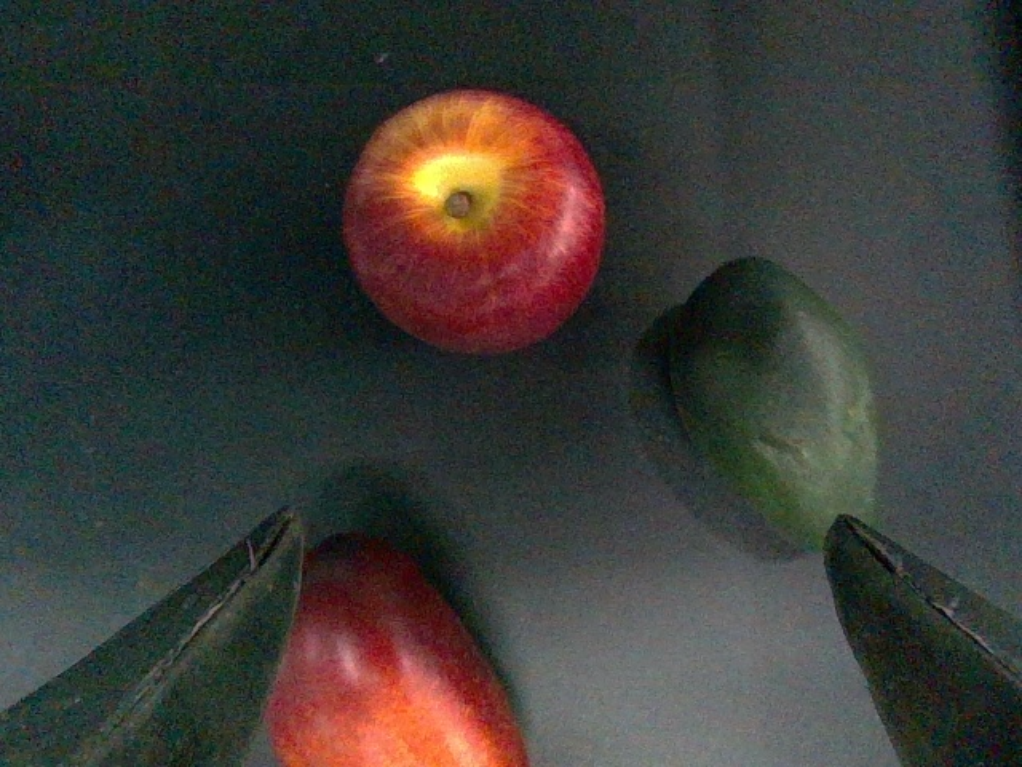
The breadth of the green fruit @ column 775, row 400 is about 7.9 centimetres.
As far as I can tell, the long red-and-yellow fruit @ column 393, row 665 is 17.7 centimetres from the camera.
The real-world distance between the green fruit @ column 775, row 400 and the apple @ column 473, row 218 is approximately 10.2 centimetres.
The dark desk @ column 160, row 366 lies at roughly 23.3 centimetres from the camera.
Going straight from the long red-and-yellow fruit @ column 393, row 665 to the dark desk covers 14.1 centimetres.
